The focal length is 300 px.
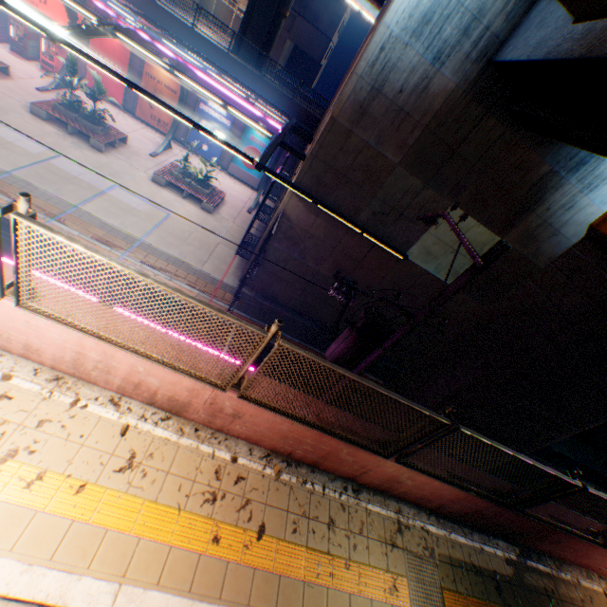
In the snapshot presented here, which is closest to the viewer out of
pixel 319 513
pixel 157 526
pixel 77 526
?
pixel 77 526

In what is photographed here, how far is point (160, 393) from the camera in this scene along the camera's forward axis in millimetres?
3988

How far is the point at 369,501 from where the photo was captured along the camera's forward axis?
16.4 ft

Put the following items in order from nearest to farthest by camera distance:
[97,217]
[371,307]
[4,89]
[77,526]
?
[77,526]
[371,307]
[97,217]
[4,89]

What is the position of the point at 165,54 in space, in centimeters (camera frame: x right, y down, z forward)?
(-719, -1297, 1581)

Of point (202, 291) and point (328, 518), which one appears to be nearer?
point (328, 518)

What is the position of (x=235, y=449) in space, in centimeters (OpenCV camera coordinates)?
(-99, 212, 442)

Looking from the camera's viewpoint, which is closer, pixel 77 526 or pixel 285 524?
pixel 77 526

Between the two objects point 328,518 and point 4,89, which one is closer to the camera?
point 328,518

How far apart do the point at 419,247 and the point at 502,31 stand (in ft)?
25.0

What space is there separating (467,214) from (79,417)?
668 cm

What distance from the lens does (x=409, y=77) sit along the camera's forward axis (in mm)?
10516

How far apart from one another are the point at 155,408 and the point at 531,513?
20.7 ft

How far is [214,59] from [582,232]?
23530 mm

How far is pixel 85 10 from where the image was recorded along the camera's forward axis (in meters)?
11.3

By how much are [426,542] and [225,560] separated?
344 centimetres

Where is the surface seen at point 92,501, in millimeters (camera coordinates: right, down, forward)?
(-2284, 2140, 3285)

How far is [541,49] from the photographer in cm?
771

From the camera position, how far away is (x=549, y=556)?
20.5ft

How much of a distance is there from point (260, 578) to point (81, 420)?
113 inches

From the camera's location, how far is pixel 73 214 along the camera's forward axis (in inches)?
541

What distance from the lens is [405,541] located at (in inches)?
191

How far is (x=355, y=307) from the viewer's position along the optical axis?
55.5 feet
